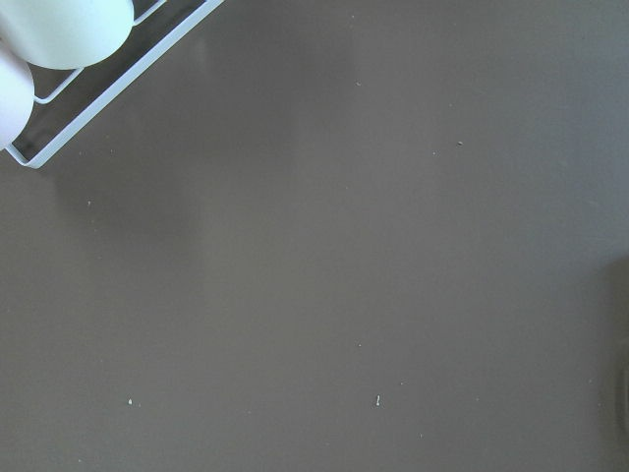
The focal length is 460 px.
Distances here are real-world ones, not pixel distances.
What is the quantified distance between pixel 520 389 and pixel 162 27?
0.39m

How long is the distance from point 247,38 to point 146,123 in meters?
0.10

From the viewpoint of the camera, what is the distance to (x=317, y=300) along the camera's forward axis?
349 millimetres

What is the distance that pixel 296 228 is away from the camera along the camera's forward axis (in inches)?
13.74

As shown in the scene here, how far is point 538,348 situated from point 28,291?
0.39 m

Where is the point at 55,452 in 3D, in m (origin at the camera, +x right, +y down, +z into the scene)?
(-0.196, 0.163, 0.344)

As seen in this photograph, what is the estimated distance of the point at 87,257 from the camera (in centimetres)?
34.5

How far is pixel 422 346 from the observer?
0.35 m

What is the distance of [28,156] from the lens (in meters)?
0.34

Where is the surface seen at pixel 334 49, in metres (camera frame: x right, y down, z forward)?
(0.016, -0.145, 0.351)

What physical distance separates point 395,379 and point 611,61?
30.1cm

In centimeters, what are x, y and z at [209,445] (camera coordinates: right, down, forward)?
(-7.9, 15.8, 34.6)

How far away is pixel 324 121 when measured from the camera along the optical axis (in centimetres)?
35.1

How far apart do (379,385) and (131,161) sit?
0.26 meters

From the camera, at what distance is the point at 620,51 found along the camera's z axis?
35.7cm

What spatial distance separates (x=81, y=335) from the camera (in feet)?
1.13

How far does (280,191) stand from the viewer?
1.146 ft

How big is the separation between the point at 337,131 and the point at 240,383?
0.21m
